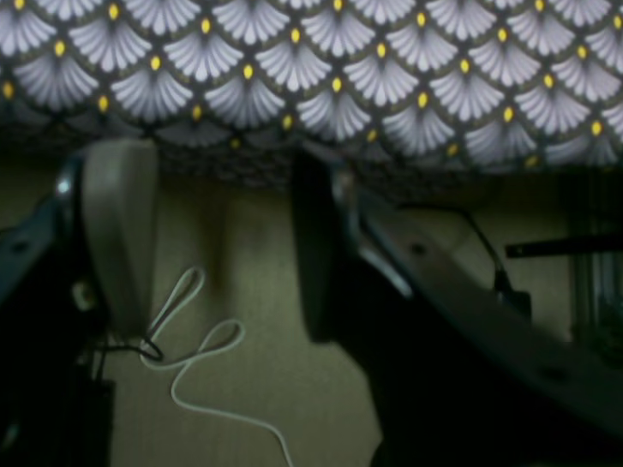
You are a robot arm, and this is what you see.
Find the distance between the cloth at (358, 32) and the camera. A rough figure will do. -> The camera is 21 centimeters from the cloth at (358, 32).
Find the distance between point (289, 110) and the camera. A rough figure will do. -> Approximately 20 centimeters.
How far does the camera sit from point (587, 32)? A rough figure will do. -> Depth: 25 centimeters.
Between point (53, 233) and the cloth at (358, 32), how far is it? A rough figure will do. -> Close to 17 centimeters.
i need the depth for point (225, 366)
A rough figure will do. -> The camera is 91 centimeters from point (225, 366).
